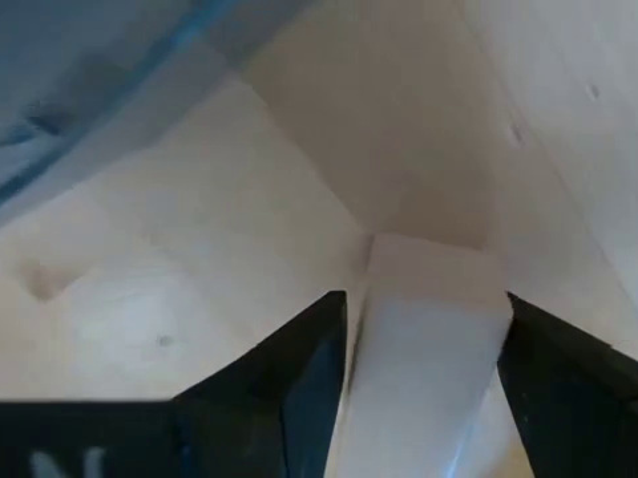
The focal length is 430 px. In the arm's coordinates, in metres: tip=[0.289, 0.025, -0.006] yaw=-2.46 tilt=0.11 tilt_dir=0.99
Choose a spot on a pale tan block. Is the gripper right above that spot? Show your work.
Pale tan block: pixel (423, 348)
Going straight down, the gripper lands at: (418, 311)
Gap right in the picture ~ 0.001 m
Gap up in the picture ~ 0.004 m
Picture right, in the arm's axes = (cos(yaw), sin(yaw)) = (cos(-2.46), sin(-2.46)) = (-0.777, -0.630)
Picture up, in the arm's axes = (-sin(yaw), cos(yaw)) = (0.630, -0.777)
Move = gap right * picture right + gap up * picture up = 0.001 * (-0.777, -0.630) + 0.004 * (0.630, -0.777) = (0.002, -0.004) m
New position = tip + move = (0.289, 0.025) + (0.002, -0.004) = (0.291, 0.021) m
Length of the move = sqrt(0.002**2 + (-0.004)**2) = 0.004 m
Lined up (within 0.02 m)? 0.004 < 0.02, so yes
